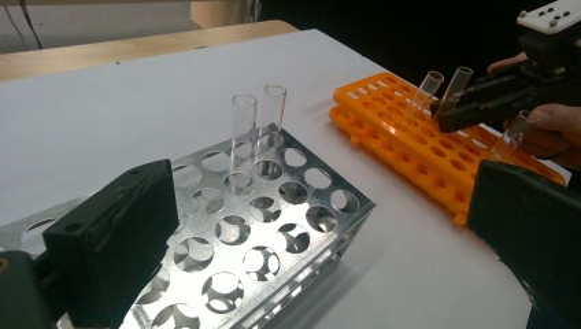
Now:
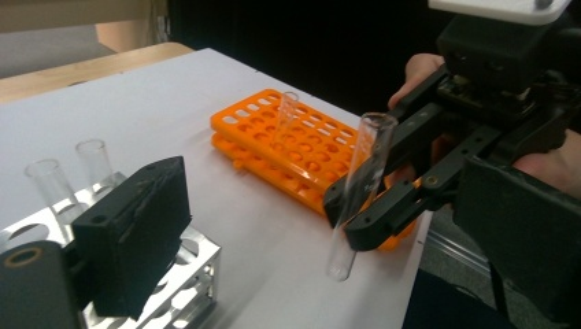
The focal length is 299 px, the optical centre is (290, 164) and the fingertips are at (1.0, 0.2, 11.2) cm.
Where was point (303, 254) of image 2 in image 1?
[418, 235]
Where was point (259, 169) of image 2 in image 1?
[376, 147]
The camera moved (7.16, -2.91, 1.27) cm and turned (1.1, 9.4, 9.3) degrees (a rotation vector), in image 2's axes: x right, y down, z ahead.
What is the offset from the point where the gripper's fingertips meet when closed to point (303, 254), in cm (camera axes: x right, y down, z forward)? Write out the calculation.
Same point in image 1: (418, 235)
Lens distortion: small
Without the rotation = (418, 235) rotated by (-1.1, -9.4, -9.3) degrees = (373, 220)
Parallax in x = 373 - 303 = 70 px
Pixels from centre = 373 - 290 = 83 px
Depth = (focal length · move right - pixels from centre · move ahead) / parallax = (299 · 7.16 - 83 · 1.27) / 70 = (2140.84 - 105.41) / 70 = 2035.43 / 70 = 29.1 cm
Right of the camera = (x - centre x) · depth / focal length = (303 - 290) · 29.1 / 299 = 1.3 cm
Down from the camera = (y - centre y) · depth / focal length = (254 - 164) · 29.1 / 299 = 8.8 cm
Offset = (right, down, depth) - fingertips = (1.3, 8.8, 29.1) - (1.0, 0.2, 11.2) = (0.3, 8.6, 17.9) cm
Between the fingers? no
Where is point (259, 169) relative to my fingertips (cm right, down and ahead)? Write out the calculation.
Same point in image 1: (376, 147)
Lens distortion: small
Without the rotation = (376, 147) rotated by (-1.1, -9.4, -9.3) degrees = (322, 144)
Parallax in x = 322 - 259 = 63 px
Pixels from centre = 322 - 290 = 32 px
Depth = (focal length · move right - pixels from centre · move ahead) / parallax = (299 · 7.16 - 32 · 1.27) / 63 = (2140.84 - 40.64) / 63 = 2100.2 / 63 = 33.3 cm
Right of the camera = (x - centre x) · depth / focal length = (259 - 290) · 33.3 / 299 = -3.5 cm
Down from the camera = (y - centre y) · depth / focal length = (169 - 164) · 33.3 / 299 = 0.6 cm
Offset = (right, down, depth) - fingertips = (-3.5, 0.6, 33.3) - (1.0, 0.2, 11.2) = (-4.5, 0.4, 22.1) cm
Between the fingers? no
